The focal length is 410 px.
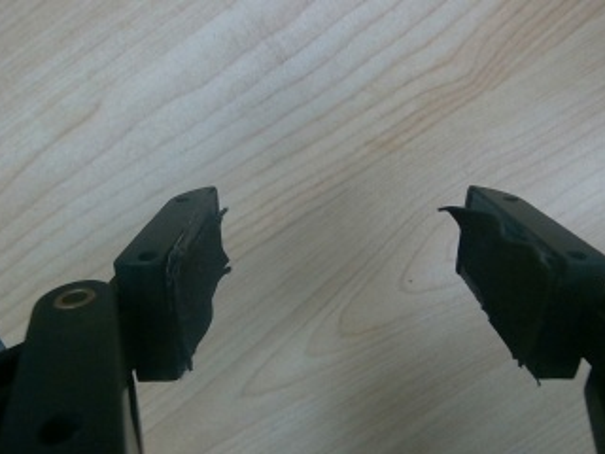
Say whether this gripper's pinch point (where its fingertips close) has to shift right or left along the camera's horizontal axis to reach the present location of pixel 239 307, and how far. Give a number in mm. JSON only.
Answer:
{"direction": "left", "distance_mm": 32}

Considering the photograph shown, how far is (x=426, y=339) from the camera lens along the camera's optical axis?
0.16 meters

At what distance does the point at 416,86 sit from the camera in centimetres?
15.6

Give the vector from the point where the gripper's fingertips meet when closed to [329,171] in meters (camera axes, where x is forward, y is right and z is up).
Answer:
(0.051, 0.003, 0.017)

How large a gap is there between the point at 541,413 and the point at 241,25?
7.50 inches

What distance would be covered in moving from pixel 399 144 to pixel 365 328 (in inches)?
2.84

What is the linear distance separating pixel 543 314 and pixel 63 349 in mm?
81

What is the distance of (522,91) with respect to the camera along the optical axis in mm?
155

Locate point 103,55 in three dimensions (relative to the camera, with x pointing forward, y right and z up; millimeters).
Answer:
(162, -78, 67)

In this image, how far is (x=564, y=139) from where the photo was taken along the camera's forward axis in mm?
154

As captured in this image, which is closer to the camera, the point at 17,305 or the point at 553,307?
the point at 553,307

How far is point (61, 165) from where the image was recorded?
16.4 cm

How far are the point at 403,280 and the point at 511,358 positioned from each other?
51mm

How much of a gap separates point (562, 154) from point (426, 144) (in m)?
0.05

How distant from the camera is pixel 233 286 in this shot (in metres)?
0.16

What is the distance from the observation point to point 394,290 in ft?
0.52

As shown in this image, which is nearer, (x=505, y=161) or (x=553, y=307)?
(x=553, y=307)

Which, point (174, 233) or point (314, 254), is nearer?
point (174, 233)

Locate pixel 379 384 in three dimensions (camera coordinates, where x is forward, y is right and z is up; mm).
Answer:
(159, 30, -61)

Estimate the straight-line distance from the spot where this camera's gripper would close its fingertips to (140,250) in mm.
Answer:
49

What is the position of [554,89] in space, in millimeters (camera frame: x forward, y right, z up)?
(154, 97, 53)

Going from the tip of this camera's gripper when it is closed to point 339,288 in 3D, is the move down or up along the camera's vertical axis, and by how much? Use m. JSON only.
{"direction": "down", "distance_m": 0.028}

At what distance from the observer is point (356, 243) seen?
0.519 ft

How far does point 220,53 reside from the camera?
0.16 meters

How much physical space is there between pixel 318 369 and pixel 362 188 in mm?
73
